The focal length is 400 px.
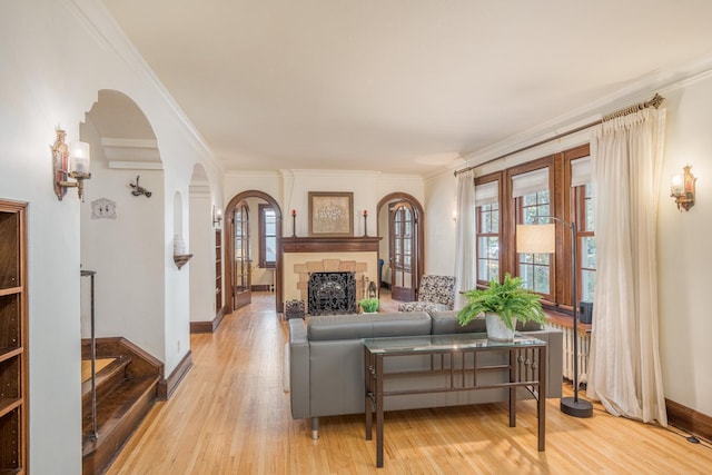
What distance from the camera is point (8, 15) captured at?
1596 millimetres

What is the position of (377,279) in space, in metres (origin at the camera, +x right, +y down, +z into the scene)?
(0.42, 0.81, 7.73)

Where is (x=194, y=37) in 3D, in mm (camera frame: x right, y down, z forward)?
(-1015, -1256, 2525)

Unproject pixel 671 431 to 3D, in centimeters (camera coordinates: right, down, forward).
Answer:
(238, 146, 304)

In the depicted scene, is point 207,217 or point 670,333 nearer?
point 670,333

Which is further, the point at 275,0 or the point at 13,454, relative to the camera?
the point at 275,0

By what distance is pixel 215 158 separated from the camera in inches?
243

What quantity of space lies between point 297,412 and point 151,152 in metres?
2.48

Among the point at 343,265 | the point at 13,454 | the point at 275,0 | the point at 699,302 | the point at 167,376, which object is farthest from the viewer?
the point at 343,265

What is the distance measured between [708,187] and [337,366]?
2.96 metres

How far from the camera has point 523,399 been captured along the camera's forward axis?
3320mm

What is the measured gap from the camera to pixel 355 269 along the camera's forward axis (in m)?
7.64

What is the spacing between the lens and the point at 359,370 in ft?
9.87

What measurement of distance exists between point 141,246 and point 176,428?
1.56 m

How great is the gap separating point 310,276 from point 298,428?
4.50 m

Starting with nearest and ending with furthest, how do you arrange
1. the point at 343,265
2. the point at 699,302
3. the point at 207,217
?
the point at 699,302 < the point at 207,217 < the point at 343,265

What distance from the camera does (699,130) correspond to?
294 centimetres

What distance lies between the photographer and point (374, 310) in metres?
5.40

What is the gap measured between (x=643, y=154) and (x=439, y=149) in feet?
9.44

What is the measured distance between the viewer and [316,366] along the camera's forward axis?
2945 millimetres

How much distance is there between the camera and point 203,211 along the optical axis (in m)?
6.10

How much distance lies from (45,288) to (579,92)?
4071 mm
